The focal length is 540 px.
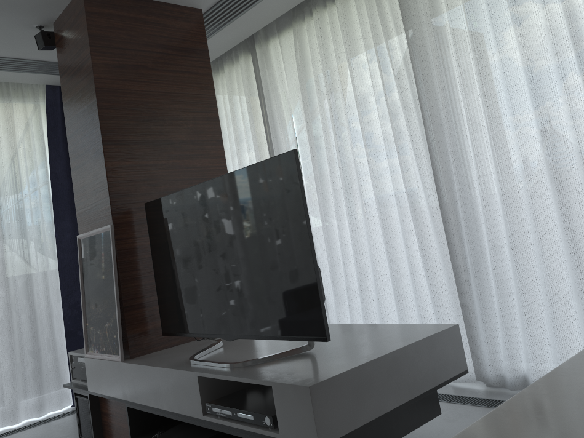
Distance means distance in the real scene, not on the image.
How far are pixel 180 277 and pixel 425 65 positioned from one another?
1.79m

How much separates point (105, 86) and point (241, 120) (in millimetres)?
1627

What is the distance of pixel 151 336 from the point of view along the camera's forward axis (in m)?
2.95

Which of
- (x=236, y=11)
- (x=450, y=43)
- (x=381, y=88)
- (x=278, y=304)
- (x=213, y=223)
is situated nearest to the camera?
(x=278, y=304)

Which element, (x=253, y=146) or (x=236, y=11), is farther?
(x=253, y=146)

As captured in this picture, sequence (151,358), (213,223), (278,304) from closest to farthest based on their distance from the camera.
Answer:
(278,304) < (213,223) < (151,358)

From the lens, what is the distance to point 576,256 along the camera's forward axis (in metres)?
2.55

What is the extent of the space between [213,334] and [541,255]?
162 centimetres

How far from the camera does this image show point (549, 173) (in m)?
2.61

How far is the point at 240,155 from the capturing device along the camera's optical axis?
4434 mm

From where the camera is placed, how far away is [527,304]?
2.77 metres

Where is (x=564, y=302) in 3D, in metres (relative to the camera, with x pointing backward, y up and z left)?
(-2.67, -0.40, -1.31)

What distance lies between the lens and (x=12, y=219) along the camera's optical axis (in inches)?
163

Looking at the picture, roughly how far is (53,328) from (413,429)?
3.01 m

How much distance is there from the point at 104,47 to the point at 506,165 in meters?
2.26

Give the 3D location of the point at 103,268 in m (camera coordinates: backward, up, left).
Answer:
(-2.97, -0.27, 1.02)

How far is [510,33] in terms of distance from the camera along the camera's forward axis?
2.72 m

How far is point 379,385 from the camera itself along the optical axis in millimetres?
1963

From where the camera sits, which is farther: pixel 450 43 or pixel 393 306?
pixel 393 306

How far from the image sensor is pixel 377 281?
3.52 metres

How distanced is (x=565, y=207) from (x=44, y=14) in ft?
10.1

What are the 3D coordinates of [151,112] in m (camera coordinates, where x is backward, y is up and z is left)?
(-3.12, 0.62, 0.82)

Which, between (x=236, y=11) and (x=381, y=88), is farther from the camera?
(x=236, y=11)
